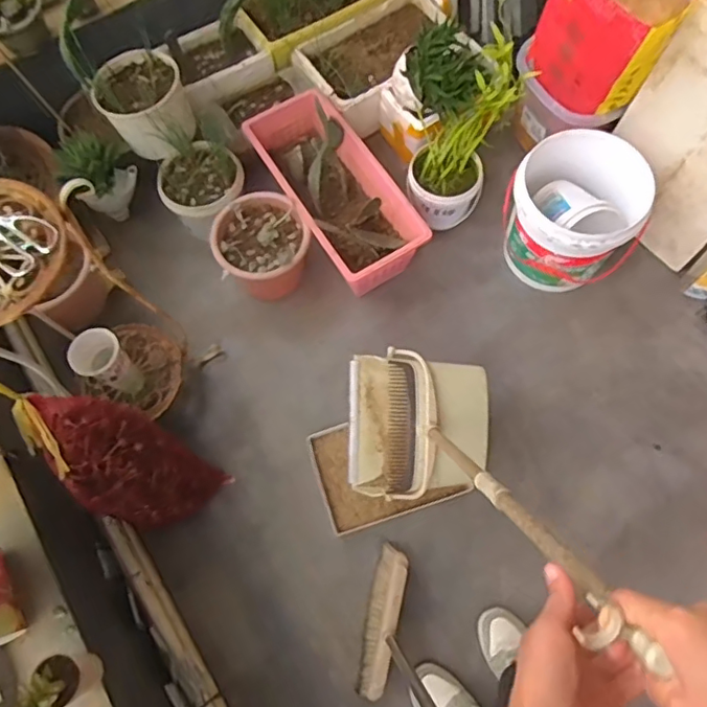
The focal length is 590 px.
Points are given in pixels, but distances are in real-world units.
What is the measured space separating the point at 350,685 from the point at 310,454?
432 millimetres

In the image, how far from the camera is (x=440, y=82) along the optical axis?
4.062 ft

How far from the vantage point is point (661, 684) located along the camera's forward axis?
1.143ft

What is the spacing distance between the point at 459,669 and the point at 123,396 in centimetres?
84.1

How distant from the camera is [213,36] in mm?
1459

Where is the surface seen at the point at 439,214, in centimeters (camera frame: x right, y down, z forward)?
(19.8, -31.8, 134.5)

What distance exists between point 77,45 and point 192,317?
597 mm

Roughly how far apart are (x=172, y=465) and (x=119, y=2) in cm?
107.0

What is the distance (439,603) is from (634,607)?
80.9cm

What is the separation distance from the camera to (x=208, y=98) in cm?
137.8

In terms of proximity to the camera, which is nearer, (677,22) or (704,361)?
(677,22)

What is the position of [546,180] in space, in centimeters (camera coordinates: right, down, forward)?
(43.4, -38.9, 131.7)

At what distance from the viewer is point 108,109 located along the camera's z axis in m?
1.251

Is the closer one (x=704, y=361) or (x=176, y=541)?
(x=176, y=541)

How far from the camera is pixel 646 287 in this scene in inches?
53.93

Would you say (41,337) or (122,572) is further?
(41,337)

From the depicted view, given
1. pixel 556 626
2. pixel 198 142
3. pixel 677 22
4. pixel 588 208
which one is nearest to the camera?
pixel 556 626

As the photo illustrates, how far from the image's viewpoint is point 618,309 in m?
1.360

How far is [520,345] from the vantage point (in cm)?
126.8

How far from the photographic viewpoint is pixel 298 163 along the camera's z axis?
1360 millimetres

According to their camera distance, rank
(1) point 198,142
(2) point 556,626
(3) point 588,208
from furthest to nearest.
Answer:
(1) point 198,142, (3) point 588,208, (2) point 556,626

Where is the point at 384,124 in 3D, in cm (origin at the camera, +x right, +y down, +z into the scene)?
(7.6, -56.3, 144.3)

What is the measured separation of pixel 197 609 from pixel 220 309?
0.652 meters
